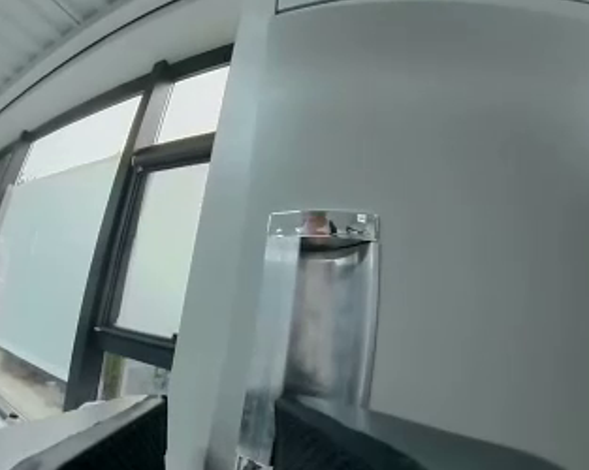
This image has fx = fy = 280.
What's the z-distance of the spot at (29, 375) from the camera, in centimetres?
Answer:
106.6 centimetres
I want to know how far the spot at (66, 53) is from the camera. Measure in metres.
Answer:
1.310 metres
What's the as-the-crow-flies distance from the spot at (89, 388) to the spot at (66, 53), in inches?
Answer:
79.7 inches
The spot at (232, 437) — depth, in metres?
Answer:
0.108 metres
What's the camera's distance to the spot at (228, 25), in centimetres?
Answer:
128.6 centimetres
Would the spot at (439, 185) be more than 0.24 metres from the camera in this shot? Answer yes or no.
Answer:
no
